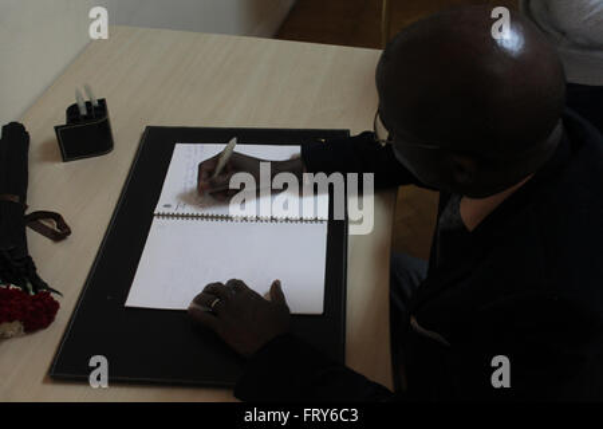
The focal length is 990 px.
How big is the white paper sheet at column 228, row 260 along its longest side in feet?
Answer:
approx. 0.9 ft
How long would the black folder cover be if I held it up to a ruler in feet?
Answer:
approx. 1.8 ft
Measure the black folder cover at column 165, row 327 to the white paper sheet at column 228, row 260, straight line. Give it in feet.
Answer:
approx. 0.5 ft
